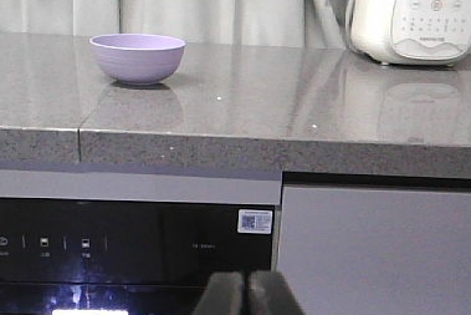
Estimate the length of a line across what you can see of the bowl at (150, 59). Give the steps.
True size ≈ 11.5 cm
Edge pixels: (96, 59), (180, 59)
Size in the image = 180 − 96 = 84 px
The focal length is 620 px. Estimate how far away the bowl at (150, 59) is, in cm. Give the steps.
Distance from the camera = focal length × true size ÷ size in the image = 620 × 11.5 ÷ 84 = 84.9 cm
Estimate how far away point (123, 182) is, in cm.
70.5
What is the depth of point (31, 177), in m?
0.720
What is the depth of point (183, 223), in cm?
72.9
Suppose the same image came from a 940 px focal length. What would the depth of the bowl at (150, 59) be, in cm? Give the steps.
Distance from the camera = focal length × true size ÷ size in the image = 940 × 11.5 ÷ 84 = 128.7 cm
